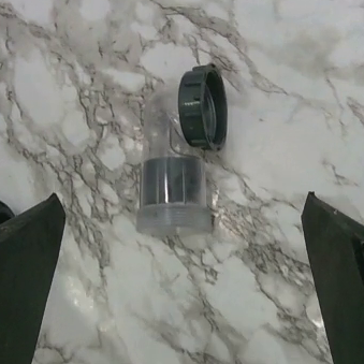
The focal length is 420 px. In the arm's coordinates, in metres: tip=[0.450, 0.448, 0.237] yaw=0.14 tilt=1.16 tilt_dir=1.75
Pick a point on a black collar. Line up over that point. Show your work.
Black collar: at (203, 105)
Where the gripper would land: (214, 247)
Error right in the image: about -0.003 m
Error up in the image: about 0.098 m
Image right, in the arm's axes = (cos(yaw), sin(yaw)) = (cos(0.14), sin(0.14)) = (0.990, 0.140)
Image up, in the arm's axes = (-sin(yaw), cos(yaw)) = (-0.140, 0.990)
Move = error right * image right + error up * image up = -0.003 * (0.990, 0.140) + 0.098 * (-0.140, 0.990) = (-0.017, 0.097) m
New position = tip + move = (0.450, 0.448) + (-0.017, 0.097) = (0.433, 0.545) m
Length of the move = sqrt((-0.017)^2 + 0.097^2) = 0.098 m
Lined up to begin with (within 0.02 m)? 0.098 >= 0.02, so no
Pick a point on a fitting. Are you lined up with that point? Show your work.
Fitting: at (172, 185)
Where the gripper would land: (214, 247)
Error right in the image: about -0.027 m
Error up in the image: about 0.042 m
Image right, in the arm's axes = (cos(yaw), sin(yaw)) = (cos(0.14), sin(0.14)) = (0.990, 0.140)
Image up, in the arm's axes = (-sin(yaw), cos(yaw)) = (-0.140, 0.990)
Move = error right * image right + error up * image up = -0.027 * (0.990, 0.140) + 0.042 * (-0.140, 0.990) = (-0.033, 0.038) m
New position = tip + move = (0.450, 0.448) + (-0.033, 0.038) = (0.417, 0.486) m
Length of the move = sqrt((-0.033)^2 + 0.038^2) = 0.050 m
Lined up (within 0.02 m)? 0.050 >= 0.02, so no
